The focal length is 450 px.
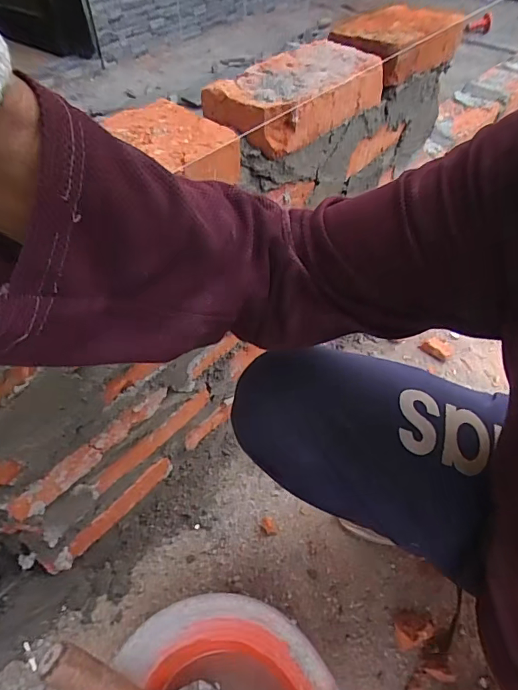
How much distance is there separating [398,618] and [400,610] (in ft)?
0.09

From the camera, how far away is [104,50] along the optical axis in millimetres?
1654

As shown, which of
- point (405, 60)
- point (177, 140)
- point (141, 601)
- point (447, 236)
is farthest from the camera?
point (141, 601)

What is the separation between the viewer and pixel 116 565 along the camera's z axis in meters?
0.61

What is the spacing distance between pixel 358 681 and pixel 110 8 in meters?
1.99

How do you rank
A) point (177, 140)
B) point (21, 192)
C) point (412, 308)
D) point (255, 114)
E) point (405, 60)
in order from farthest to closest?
point (405, 60) → point (255, 114) → point (177, 140) → point (412, 308) → point (21, 192)

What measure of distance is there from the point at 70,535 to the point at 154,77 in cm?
165.6

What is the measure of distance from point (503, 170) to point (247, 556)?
57.7 cm

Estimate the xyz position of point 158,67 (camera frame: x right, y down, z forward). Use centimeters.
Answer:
(-38.8, -107.3, 171.8)

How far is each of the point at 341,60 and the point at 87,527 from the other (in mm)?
615

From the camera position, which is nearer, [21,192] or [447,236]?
[21,192]

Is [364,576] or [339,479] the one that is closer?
[339,479]

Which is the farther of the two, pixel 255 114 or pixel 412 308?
pixel 255 114

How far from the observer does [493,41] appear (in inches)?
78.96

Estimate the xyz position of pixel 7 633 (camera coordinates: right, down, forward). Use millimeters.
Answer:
(-306, 353, 543)

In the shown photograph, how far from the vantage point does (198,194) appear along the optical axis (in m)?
0.24

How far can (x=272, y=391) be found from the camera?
1.162ft

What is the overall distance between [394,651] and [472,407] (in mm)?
354

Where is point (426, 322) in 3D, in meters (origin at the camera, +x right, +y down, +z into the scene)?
(0.106, -0.014, 0.281)

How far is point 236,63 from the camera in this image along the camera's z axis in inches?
68.00

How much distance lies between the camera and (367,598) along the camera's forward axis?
59.3cm

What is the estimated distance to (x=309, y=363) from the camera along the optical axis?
0.35 m

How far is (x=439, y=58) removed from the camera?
585 mm
